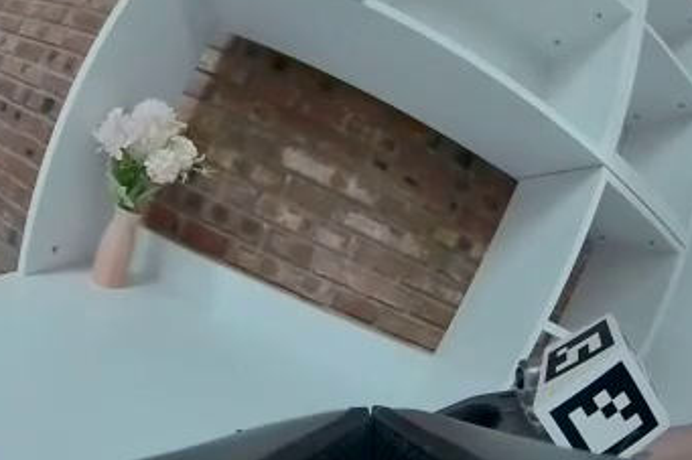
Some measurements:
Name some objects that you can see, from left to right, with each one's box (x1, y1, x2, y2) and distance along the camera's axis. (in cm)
1. pink vase: [91, 207, 140, 288]; 40.2 cm
2. white flower bouquet: [93, 99, 203, 211]; 33.4 cm
3. white marker cube: [534, 316, 670, 458]; 14.2 cm

